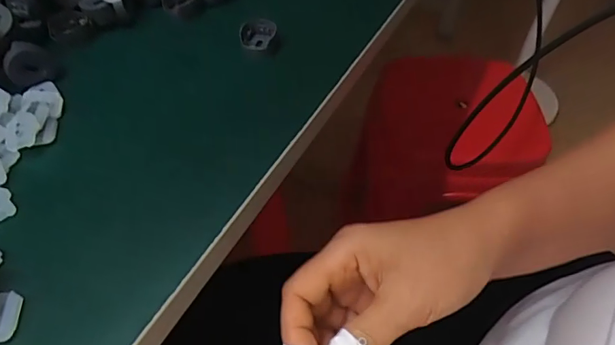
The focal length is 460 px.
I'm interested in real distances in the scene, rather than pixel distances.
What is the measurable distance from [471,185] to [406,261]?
0.526 m

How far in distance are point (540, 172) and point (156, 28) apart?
0.942ft

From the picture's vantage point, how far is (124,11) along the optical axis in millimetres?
332

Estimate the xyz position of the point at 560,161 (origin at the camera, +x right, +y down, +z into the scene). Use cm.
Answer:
(17.3, -0.8, 31.3)

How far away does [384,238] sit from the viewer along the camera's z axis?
250 millimetres

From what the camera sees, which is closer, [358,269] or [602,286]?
[358,269]

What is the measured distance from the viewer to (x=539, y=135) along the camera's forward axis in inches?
28.38

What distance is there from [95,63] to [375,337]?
25.4 centimetres

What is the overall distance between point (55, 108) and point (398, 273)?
0.222 m

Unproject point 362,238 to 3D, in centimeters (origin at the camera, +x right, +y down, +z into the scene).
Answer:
(3.0, 3.6, 25.0)

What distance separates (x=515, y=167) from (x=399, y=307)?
0.562 meters

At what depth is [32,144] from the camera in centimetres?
25.0

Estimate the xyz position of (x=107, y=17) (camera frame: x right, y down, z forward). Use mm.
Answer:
(-145, -112, 333)

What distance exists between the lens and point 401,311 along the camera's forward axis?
230 mm

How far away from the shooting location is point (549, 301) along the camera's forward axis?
0.362 metres

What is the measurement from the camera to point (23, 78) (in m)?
0.283

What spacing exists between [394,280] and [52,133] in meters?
0.207

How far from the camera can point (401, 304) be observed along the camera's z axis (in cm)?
23.1

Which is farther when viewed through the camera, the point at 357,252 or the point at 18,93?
the point at 18,93

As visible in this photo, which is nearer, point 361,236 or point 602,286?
point 361,236

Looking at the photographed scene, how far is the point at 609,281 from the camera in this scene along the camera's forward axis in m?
0.313

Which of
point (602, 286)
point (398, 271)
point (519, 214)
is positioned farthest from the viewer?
point (602, 286)

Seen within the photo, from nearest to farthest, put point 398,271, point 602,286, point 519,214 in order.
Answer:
point 398,271, point 519,214, point 602,286
